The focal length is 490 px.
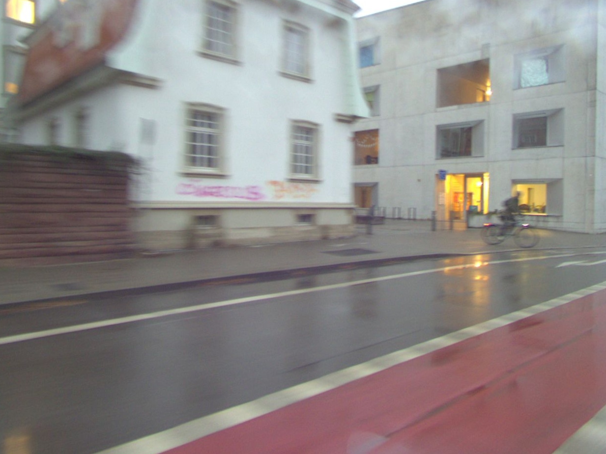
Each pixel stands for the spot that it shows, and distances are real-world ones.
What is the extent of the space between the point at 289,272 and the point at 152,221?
13.6 feet

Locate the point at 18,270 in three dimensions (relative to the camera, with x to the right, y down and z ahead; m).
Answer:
(-5.53, 0.82, 9.37)

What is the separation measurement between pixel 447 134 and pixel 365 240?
18.5 metres

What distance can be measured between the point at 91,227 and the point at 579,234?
2154cm

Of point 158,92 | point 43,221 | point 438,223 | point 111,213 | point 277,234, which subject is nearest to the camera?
point 43,221

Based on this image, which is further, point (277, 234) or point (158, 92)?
point (277, 234)

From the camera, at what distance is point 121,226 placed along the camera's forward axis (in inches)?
436

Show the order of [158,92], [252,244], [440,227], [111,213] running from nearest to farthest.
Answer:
[111,213]
[158,92]
[252,244]
[440,227]

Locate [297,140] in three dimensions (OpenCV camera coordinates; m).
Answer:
(-0.20, -2.78, 16.08)

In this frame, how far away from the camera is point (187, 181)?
13205 millimetres

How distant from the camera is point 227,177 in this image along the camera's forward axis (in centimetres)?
1407

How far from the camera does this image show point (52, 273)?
918cm

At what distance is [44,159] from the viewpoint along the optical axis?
32.2ft

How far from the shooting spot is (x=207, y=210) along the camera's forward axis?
1354cm

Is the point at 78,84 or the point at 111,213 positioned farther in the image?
the point at 78,84

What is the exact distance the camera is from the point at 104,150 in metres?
12.8

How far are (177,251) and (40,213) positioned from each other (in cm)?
345

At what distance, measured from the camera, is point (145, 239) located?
12.3 meters

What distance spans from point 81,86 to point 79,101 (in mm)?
987

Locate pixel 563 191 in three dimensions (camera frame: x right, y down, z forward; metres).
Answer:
(13.80, -1.82, 26.26)

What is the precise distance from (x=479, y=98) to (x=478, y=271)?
2746cm

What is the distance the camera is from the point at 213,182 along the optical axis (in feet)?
45.1

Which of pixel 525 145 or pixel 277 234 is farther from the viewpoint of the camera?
pixel 525 145
